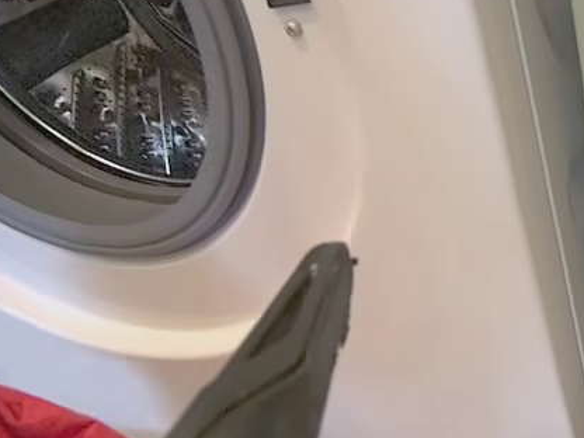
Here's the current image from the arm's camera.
Prompt: How much further from the camera does the spot at pixel (135, 294) appear to be than the spot at pixel (298, 170) (cm)? Roughly is fine. Just the number.
Response: 16

Prompt: camera to the spot at pixel (236, 111) distance pls
(in cm) Roughly is fine. Just the number.
Response: 40

Prompt: Tell me the distance from the viewpoint to the spot at pixel (428, 70). (in cm) Roughly is fine. Just the number.
Response: 31

Prompt: At what distance from the camera does the spot at pixel (281, 118) appear (cm)? Roughly is fine. Just the number.
Response: 39

Prompt: Length of the straight line joining the spot at pixel (251, 162) and the spot at pixel (428, 70) (cm)? Roughly is fine. Just the number.
Response: 15

